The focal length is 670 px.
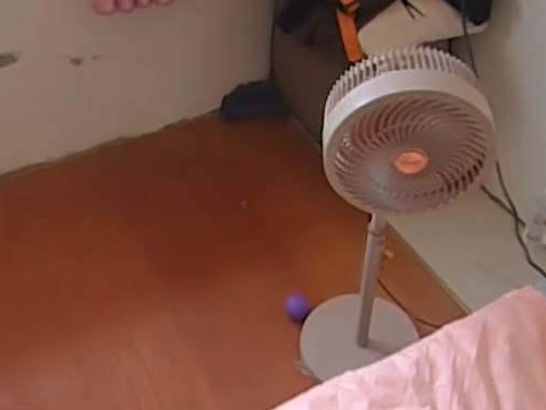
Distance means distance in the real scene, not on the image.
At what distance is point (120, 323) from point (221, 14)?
3.595 feet

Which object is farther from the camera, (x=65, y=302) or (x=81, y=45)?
(x=81, y=45)

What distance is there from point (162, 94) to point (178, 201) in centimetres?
38.1

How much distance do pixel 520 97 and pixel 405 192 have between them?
0.922 meters

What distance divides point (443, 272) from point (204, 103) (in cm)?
105.2

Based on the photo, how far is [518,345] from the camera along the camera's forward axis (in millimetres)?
1223

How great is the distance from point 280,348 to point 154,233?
565mm

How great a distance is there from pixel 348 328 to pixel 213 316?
0.366 metres

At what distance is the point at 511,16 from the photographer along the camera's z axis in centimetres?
187.3

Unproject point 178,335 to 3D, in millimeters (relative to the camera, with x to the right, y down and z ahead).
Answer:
(-250, 344, 1780)

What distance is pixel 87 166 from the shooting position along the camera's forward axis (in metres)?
2.380

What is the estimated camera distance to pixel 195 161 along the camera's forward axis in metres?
2.419

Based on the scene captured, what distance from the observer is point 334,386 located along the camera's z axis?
118.1 cm

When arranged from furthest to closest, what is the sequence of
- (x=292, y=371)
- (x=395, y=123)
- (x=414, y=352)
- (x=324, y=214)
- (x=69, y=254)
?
(x=324, y=214), (x=69, y=254), (x=292, y=371), (x=414, y=352), (x=395, y=123)

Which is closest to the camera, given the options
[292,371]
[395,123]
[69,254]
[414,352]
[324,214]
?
[395,123]

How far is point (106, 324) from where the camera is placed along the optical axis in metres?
1.804

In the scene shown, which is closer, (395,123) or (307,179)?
(395,123)

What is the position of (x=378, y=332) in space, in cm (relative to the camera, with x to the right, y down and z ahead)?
(26.5, 31.9, 166.4)

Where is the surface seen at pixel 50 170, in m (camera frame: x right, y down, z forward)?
(-0.759, -0.117, 2.323)

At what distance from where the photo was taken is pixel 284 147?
7.830 ft

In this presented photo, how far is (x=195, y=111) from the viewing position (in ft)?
8.061

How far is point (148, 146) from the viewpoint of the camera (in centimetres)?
242.2
